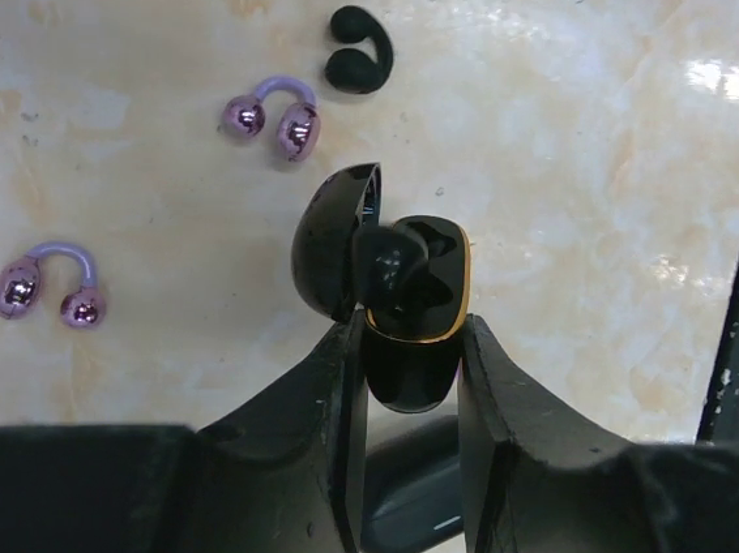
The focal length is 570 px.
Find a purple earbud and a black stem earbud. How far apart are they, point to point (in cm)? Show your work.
Purple earbud: at (242, 116), depth ≈ 17.8 cm
Black stem earbud: at (358, 74), depth ≈ 18.0 cm
Gap across the image ≈ 3.9 cm
Depth gap = 18.0 - 17.8 = 0.2 cm
Distance = √(gap across the image² + depth gap²) = √(3.9² + 0.2²) = 3.9 cm
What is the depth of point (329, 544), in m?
0.075
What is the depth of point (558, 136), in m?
0.209
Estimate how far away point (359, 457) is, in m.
0.110
